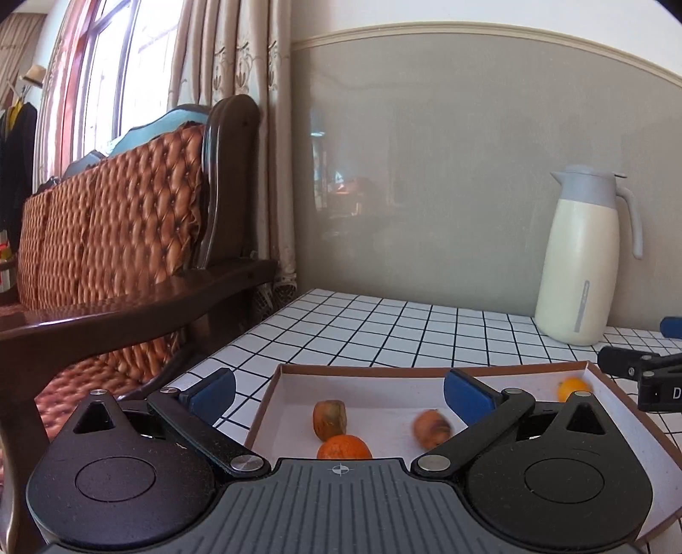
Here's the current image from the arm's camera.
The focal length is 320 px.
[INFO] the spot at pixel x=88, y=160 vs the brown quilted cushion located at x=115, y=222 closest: brown quilted cushion located at x=115, y=222
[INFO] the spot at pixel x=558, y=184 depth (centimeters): 46.1
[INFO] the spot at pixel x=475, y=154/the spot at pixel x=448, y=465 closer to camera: spot at pixel x=448, y=465
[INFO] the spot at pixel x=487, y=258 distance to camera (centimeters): 55.3
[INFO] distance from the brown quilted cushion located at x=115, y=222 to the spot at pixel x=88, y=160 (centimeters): 48.1
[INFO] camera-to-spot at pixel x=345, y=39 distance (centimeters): 51.8
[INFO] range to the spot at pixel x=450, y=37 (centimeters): 44.6
